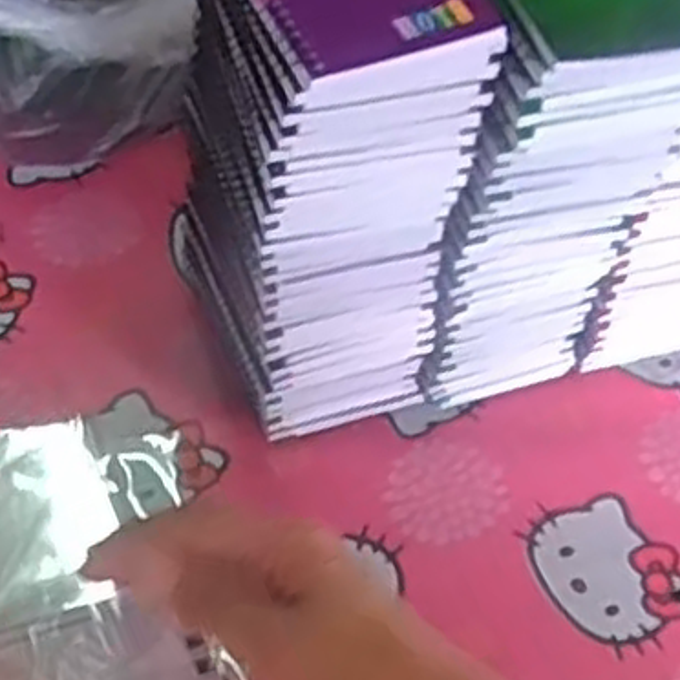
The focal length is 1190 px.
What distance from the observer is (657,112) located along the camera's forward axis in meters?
0.508

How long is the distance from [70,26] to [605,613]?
16.98 inches

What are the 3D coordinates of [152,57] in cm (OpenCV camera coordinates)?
(-11.3, -17.0, 71.9)

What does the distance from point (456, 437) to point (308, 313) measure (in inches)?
5.92

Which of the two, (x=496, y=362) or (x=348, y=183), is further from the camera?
(x=496, y=362)

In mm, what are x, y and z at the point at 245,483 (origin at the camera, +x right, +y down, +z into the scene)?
(-52, 79, 648)

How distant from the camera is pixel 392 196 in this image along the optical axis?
0.523 meters

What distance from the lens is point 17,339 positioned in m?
0.693

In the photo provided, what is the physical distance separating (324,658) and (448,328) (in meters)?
0.255

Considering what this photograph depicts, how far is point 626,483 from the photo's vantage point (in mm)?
675

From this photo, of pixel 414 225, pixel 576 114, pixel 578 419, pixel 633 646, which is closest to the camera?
pixel 576 114

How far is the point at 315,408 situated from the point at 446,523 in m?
0.095

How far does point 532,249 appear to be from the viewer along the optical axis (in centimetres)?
58.2

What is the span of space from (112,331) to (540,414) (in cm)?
25.5

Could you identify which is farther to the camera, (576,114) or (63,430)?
(63,430)

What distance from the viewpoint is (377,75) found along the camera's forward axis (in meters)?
0.459

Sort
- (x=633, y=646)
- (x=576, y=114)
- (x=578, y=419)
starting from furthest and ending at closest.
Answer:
(x=578, y=419) > (x=633, y=646) > (x=576, y=114)

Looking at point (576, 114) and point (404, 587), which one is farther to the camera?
point (404, 587)

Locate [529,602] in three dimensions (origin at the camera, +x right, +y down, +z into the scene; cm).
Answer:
(9.9, 13.8, 63.0)

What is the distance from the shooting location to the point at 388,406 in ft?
2.213

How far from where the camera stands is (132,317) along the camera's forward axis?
710 mm

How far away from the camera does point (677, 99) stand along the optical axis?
0.505 m

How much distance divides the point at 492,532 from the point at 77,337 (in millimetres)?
265
